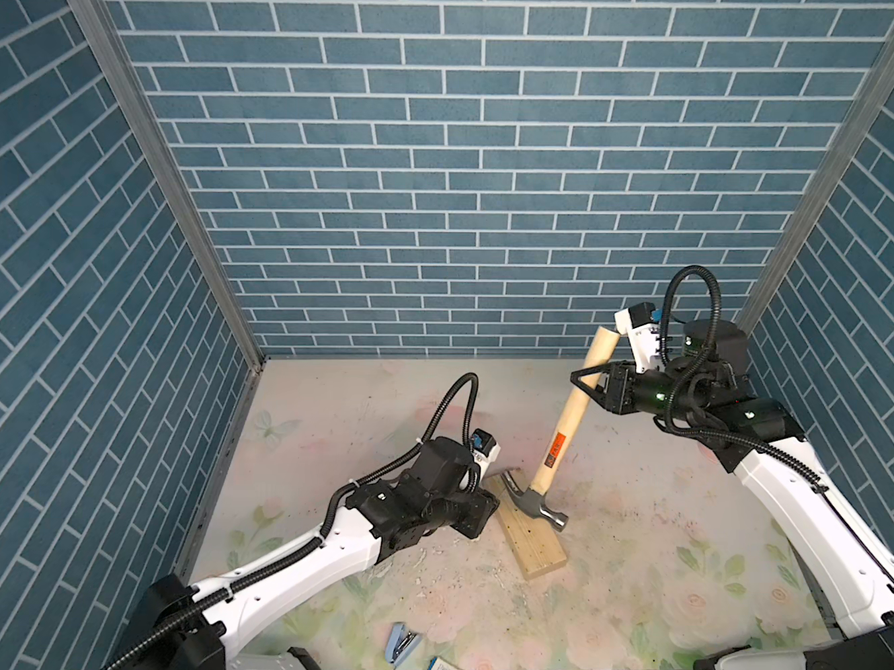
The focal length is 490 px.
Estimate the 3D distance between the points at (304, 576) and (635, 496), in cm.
71.1
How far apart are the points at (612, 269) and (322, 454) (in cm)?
74.3
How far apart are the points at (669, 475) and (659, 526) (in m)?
0.12
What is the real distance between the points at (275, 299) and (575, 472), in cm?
77.8
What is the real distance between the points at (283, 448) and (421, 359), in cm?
39.6
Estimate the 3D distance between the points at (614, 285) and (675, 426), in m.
0.60
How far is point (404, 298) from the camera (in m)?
1.14
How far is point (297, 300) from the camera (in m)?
1.14
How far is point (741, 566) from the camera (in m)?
0.91
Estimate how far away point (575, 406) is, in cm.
72.4
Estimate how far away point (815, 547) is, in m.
0.46
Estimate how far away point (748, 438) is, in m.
0.51
